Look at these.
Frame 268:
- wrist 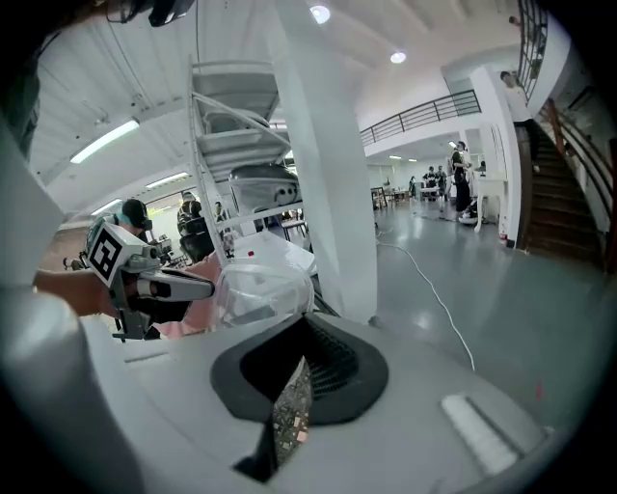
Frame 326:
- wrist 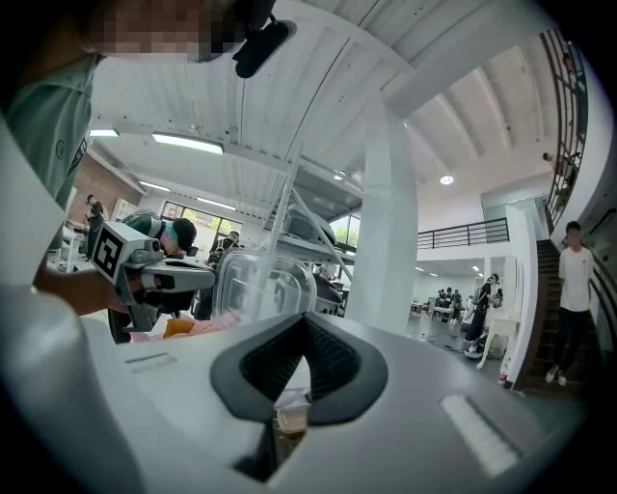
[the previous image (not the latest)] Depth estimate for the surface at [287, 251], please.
133.1 cm
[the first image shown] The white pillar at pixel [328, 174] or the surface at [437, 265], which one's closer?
the white pillar at pixel [328, 174]
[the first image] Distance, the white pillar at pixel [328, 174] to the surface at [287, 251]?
92.6 cm
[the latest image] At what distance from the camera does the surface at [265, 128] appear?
168.9 cm
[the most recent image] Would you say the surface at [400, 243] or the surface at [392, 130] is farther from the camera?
the surface at [392, 130]
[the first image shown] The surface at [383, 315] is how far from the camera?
80.2 cm
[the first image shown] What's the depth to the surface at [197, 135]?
48.6 cm
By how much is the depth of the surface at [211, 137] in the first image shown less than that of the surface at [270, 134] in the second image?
124.7 cm
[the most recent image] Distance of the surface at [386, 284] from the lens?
57.0 cm
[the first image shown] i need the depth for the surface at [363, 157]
56.9 cm
